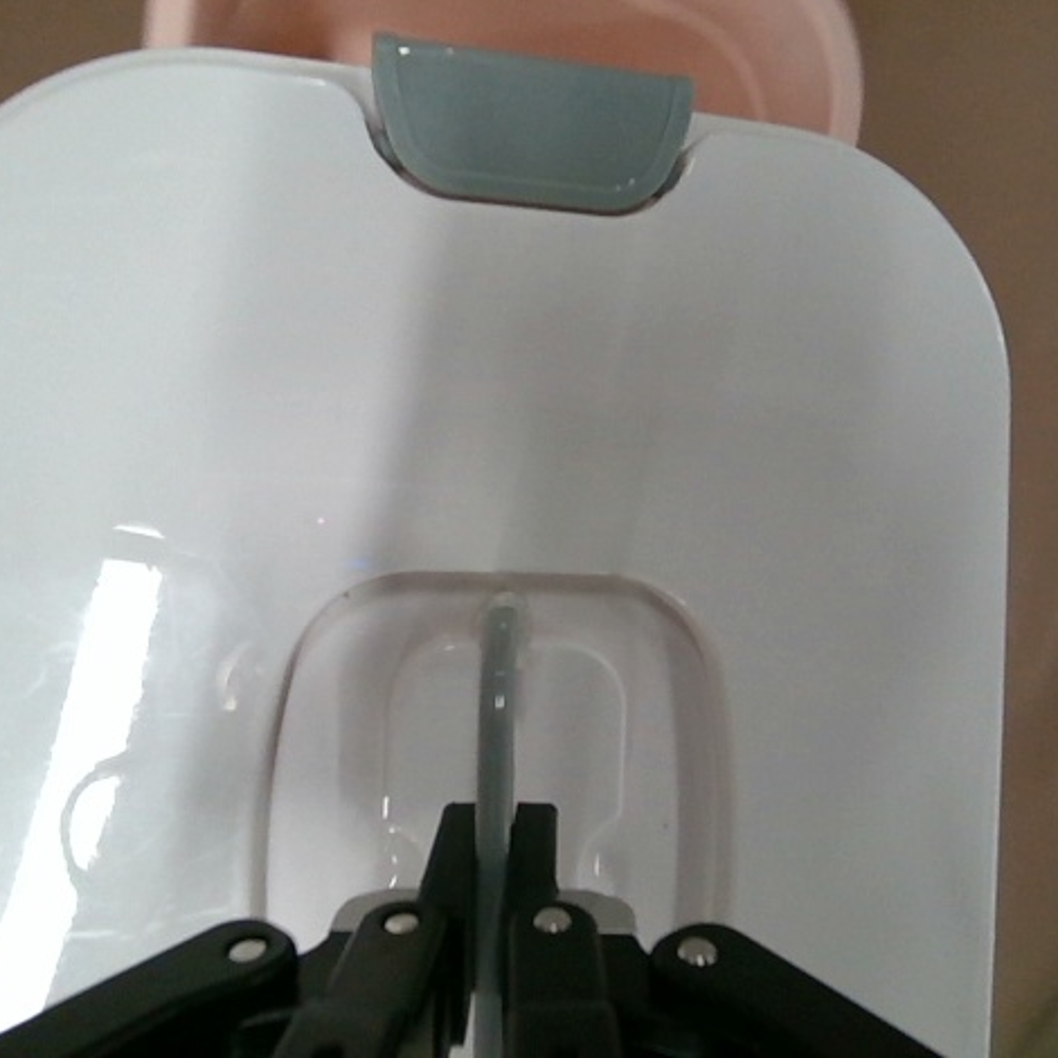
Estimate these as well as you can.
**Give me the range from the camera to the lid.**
Roughly 0.165m.

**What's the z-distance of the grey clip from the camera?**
Close to 0.165m.

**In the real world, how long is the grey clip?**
Looks like 0.058m.

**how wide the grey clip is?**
0.026m wide.

